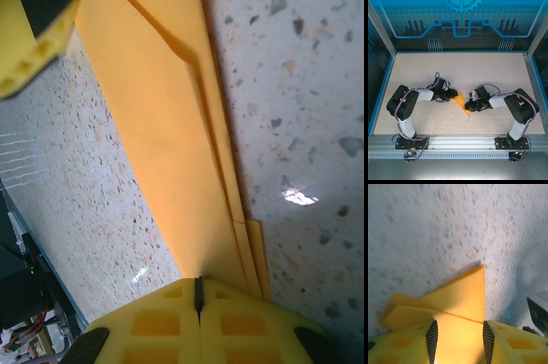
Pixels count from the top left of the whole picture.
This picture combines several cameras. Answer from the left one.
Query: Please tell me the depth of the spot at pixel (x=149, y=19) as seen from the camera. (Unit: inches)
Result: 2.9 inches
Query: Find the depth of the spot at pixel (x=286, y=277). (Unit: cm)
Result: 6.6 centimetres
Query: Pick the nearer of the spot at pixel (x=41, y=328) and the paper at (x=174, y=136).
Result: the paper at (x=174, y=136)
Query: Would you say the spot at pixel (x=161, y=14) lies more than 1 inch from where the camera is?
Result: yes
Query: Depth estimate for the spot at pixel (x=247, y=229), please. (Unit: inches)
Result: 2.8 inches
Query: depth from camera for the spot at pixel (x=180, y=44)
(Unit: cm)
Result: 6.7 centimetres
